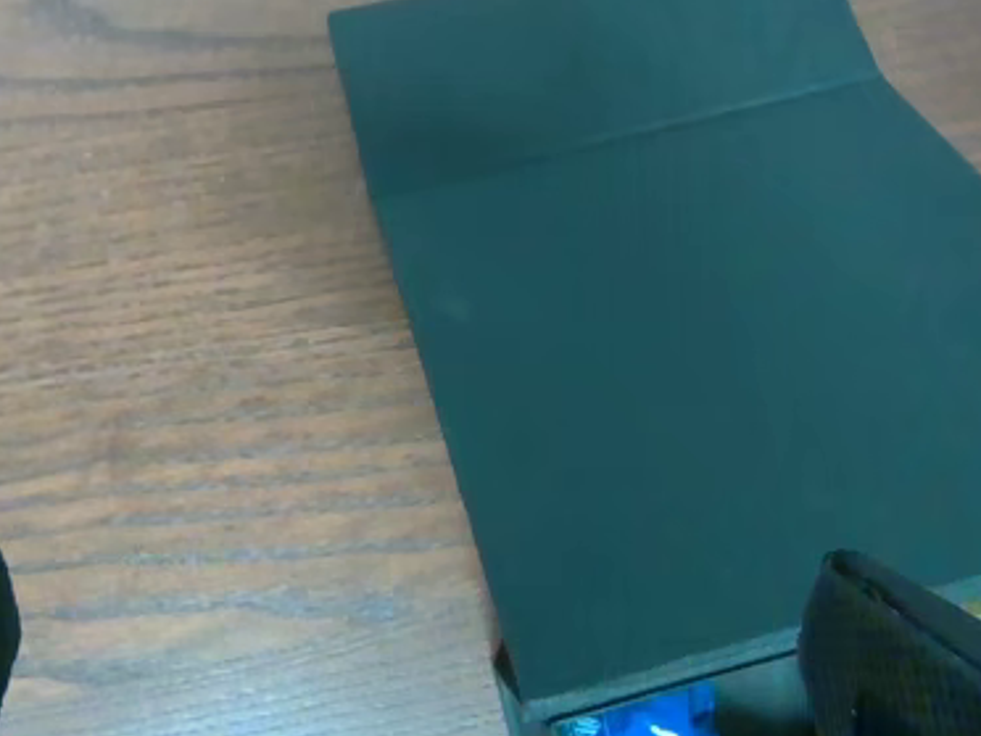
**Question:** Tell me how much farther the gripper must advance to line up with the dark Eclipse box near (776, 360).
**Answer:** 0.149 m

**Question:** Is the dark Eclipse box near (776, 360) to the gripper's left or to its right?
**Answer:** Right

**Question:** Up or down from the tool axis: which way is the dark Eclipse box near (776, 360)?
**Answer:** Down

